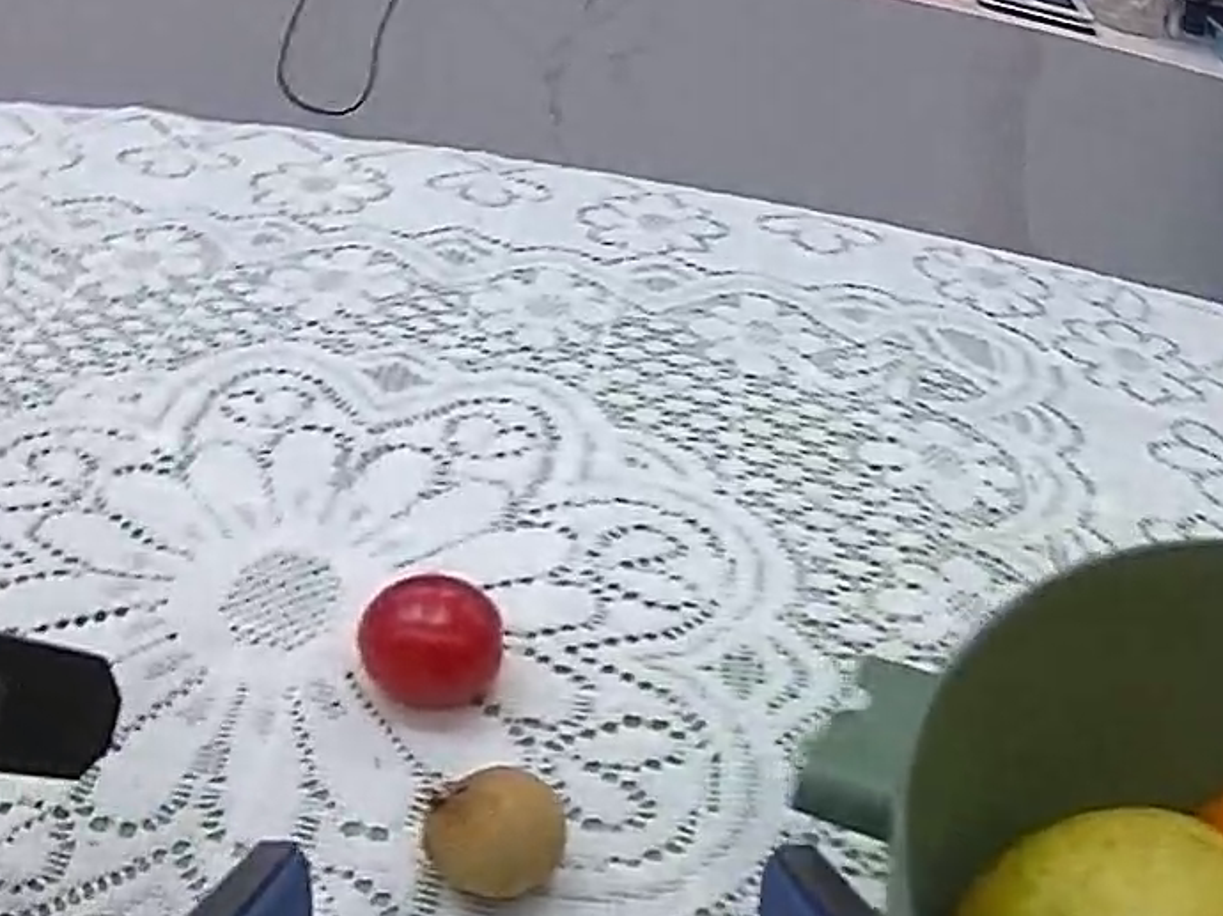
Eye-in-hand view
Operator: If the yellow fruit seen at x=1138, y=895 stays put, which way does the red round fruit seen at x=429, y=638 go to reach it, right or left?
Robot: Right.
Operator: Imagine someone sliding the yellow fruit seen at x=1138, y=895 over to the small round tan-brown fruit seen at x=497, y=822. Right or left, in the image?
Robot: Left.
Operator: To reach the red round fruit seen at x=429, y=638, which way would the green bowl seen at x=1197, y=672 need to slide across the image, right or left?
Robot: Left.
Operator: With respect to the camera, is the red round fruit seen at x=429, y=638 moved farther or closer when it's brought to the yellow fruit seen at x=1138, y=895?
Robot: Closer.
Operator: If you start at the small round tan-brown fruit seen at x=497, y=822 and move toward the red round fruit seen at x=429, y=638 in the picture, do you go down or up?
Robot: Up.
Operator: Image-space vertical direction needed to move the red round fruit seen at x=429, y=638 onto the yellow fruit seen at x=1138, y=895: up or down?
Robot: Down.
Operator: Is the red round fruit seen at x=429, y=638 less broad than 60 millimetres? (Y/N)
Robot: Y.
